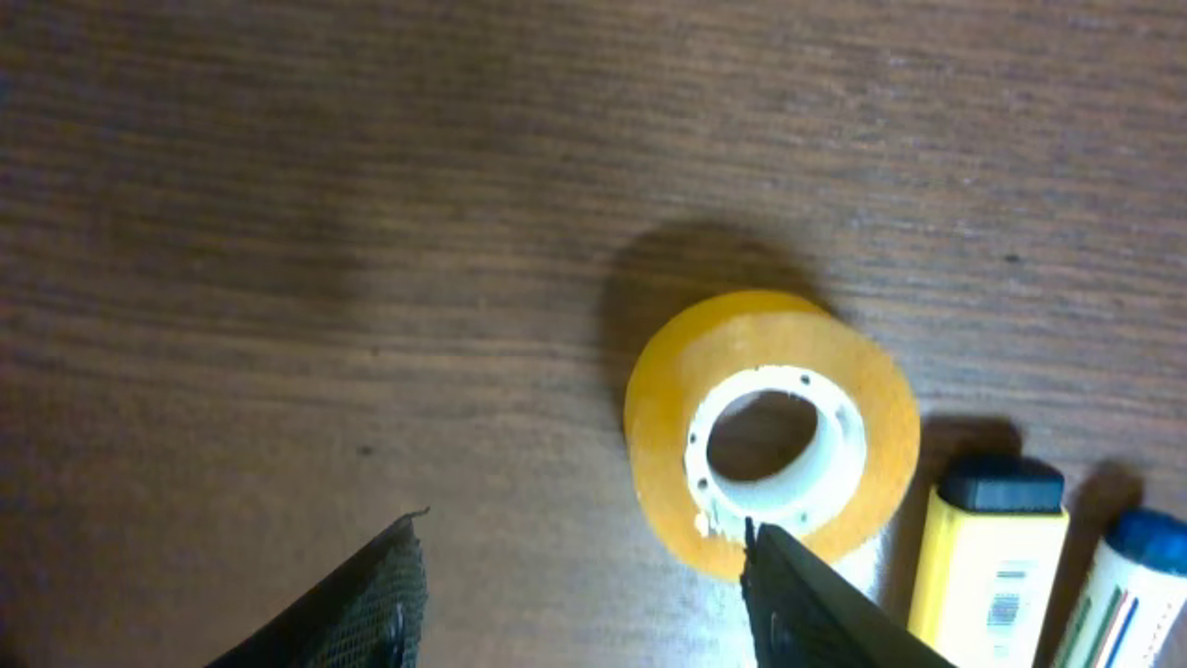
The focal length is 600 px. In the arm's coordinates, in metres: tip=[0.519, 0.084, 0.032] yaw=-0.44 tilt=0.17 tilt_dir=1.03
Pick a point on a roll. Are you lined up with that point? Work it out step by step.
Roll: at (755, 342)
Where the gripper would land: (585, 444)
Offset right in the image ≈ 0.030 m
Offset up in the image ≈ 0.028 m
Image right, in the arm's axes = (cos(yaw), sin(yaw)) = (cos(-0.44), sin(-0.44)) = (0.905, -0.426)
Image up, in the arm's axes = (-sin(yaw), cos(yaw)) = (0.426, 0.905)
Move = offset right × image right + offset up × image up = 0.030 × (0.905, -0.426) + 0.028 × (0.426, 0.905) = (0.039, 0.013) m
New position = tip + move = (0.519, 0.084) + (0.039, 0.013) = (0.558, 0.097) m
Distance to move = √(0.039² + 0.013²) = 0.041 m
Lined up (within 0.02 m)? 0.041 ≥ 0.02, so no
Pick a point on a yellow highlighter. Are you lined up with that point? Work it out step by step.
Yellow highlighter: at (995, 529)
Where the gripper would land: (585, 444)
Offset right in the image ≈ 0.083 m
Offset up in the image ≈ -0.012 m
Image right, in the arm's axes = (cos(yaw), sin(yaw)) = (cos(-0.44), sin(-0.44)) = (0.905, -0.426)
Image up, in the arm's axes = (-sin(yaw), cos(yaw)) = (0.426, 0.905)
Move = offset right × image right + offset up × image up = 0.083 × (0.905, -0.426) + (-0.012) × (0.426, 0.905) = (0.070, -0.046) m
New position = tip + move = (0.519, 0.084) + (0.070, -0.046) = (0.589, 0.038) m
Distance to move = √(0.070² + (-0.046)²) = 0.084 m
Lined up (within 0.02 m)? 0.084 ≥ 0.02, so no
